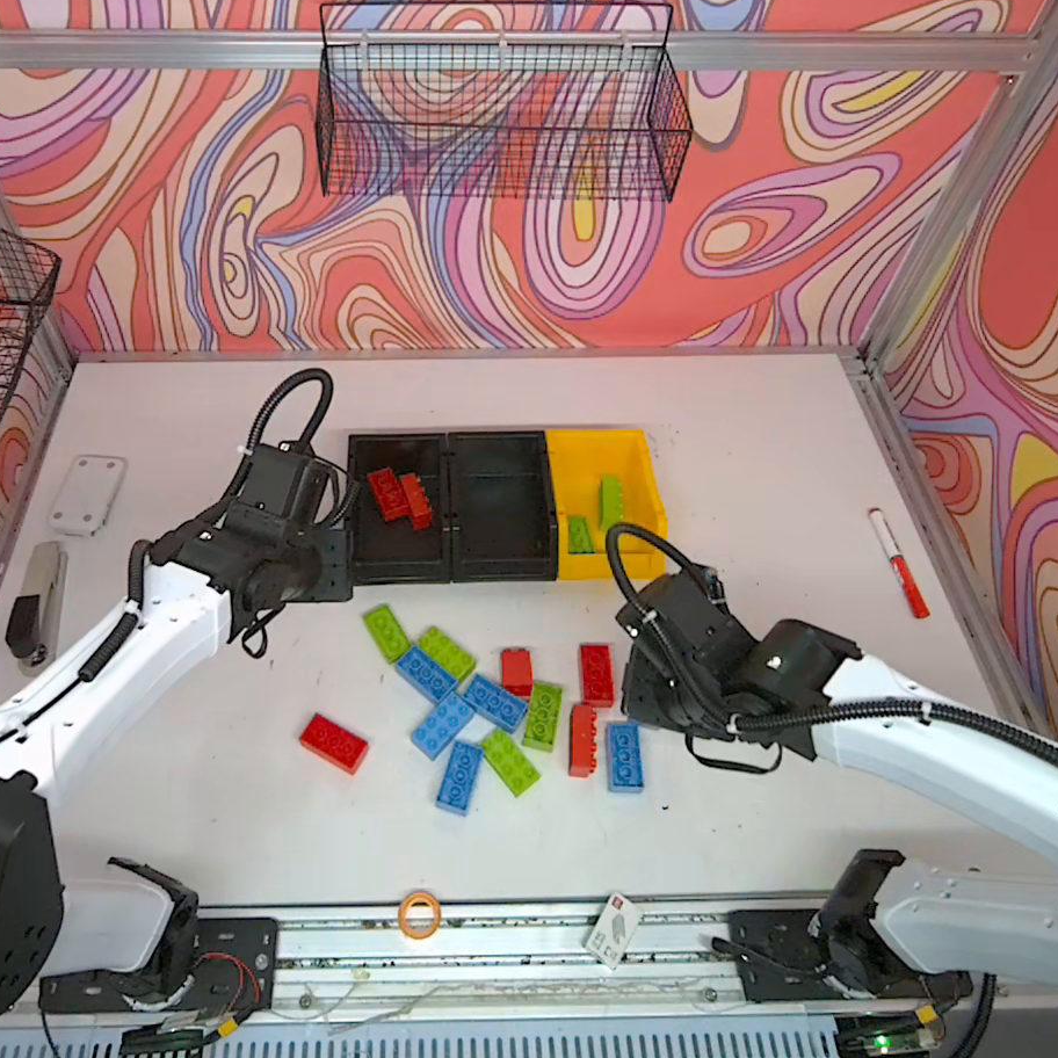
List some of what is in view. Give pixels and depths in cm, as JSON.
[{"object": "white plastic plate", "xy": [92, 486], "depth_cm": 107.3}, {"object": "orange rubber ring", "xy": [419, 897], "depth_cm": 77.2}]
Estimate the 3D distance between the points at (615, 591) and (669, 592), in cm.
4.0
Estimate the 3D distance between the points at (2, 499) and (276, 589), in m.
0.663
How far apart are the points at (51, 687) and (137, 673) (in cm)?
4.7
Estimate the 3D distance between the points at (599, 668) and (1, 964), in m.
0.632
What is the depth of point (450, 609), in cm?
97.2
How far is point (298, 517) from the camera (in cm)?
67.8
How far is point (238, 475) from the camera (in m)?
0.677
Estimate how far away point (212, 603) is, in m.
0.559
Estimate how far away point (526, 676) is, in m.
0.895
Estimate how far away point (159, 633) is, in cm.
52.6
